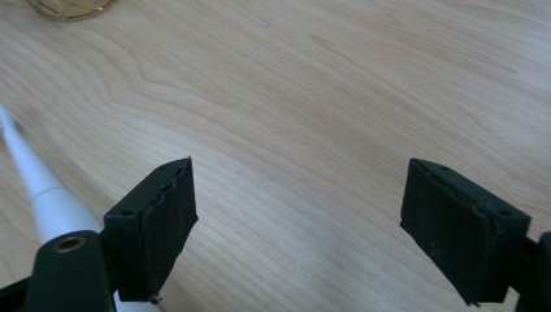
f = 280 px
### How far does point (95, 116) sit from the toothbrush located at (39, 189)? Answer in millimeters. Number only.
60

### How much distance separates the camera from point (404, 116)? Answer in millimeters. Number only.
187

### camera to point (463, 76) distance pls
Answer in millimeters. Number only.
206

### Which one is more in the foreground, point (95, 116) or the toothbrush located at (39, 189)?
toothbrush located at (39, 189)

